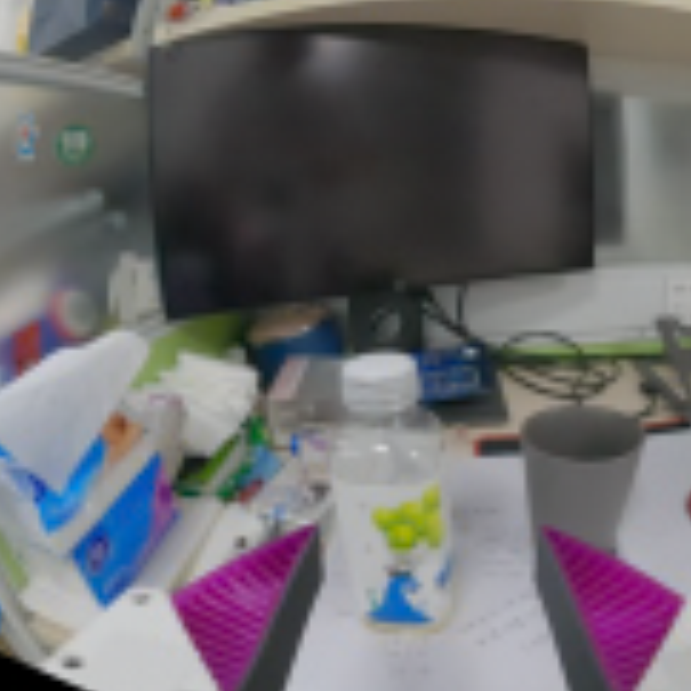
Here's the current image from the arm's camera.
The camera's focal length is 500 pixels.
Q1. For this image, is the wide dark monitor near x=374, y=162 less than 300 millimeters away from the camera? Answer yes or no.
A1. No.

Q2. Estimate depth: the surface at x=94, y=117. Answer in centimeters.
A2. 60.8 centimeters.

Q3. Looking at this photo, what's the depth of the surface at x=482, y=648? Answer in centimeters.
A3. 23.8 centimeters.

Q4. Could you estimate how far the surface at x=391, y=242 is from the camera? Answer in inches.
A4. 23.0 inches.

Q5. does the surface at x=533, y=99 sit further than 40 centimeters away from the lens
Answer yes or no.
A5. Yes.

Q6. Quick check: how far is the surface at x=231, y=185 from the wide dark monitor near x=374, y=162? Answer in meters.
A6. 0.167 meters.

